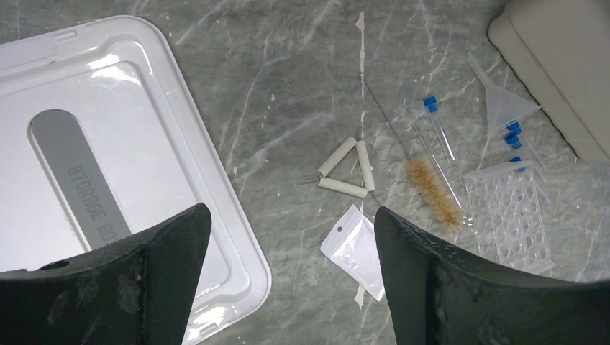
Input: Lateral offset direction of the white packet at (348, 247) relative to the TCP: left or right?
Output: right
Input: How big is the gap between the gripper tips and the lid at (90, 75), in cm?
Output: 22.8
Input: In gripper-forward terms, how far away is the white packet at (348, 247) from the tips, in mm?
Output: 66
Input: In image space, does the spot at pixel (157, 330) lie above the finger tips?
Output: no
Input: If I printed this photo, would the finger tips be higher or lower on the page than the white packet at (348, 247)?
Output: higher
